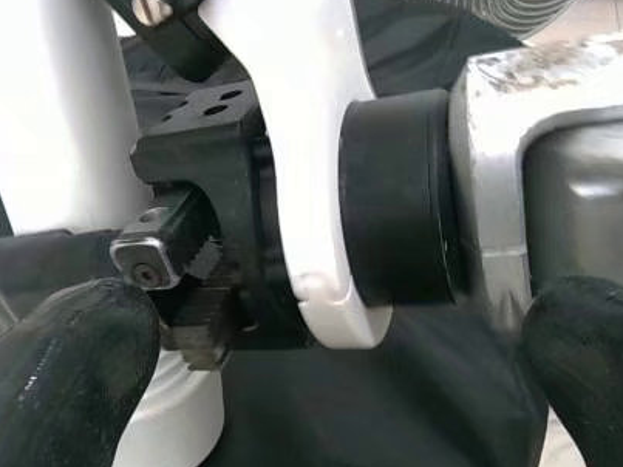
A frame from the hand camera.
Estimate how far from the lens the spot at (181, 115) is. (in mm) Answer in a sentence. -> The camera sees the spot at (181, 115) at a depth of 127 mm.
So how far away from us is the spot at (462, 214) in this picture? (in mm) Answer in a sentence. -> Measured from the camera, the spot at (462, 214) is 106 mm away.
What's the distance from my viewpoint to the spot at (353, 424)? (in mm) Answer in a sentence. -> The spot at (353, 424) is at a depth of 205 mm.
Could you estimate how far the spot at (67, 232) is from the camera? (in mm) Answer in a sentence. -> The spot at (67, 232) appears at a camera distance of 134 mm.
